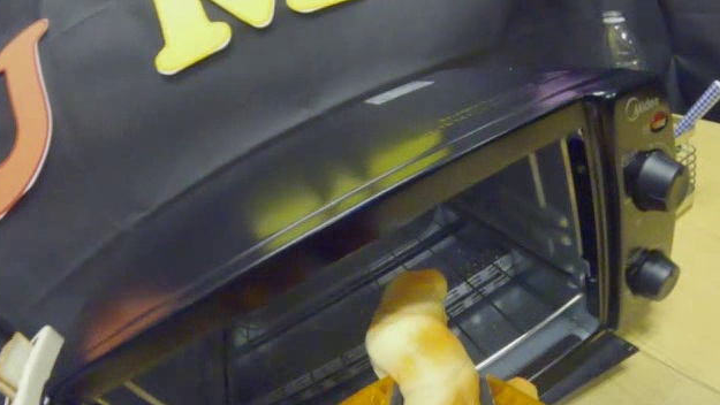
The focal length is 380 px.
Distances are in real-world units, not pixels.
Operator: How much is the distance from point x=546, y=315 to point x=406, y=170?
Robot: Roughly 0.15 metres in a straight line.
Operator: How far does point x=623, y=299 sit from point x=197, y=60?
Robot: Just about 0.56 metres.
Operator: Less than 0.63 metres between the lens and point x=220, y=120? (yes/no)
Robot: Yes
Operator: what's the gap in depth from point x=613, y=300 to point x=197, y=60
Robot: 0.27 metres behind.
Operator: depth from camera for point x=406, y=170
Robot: Estimated at 0.13 metres.
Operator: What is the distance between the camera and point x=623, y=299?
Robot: 0.17 metres or so.
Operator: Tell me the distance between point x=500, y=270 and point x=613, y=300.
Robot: Best guess: 0.09 metres.
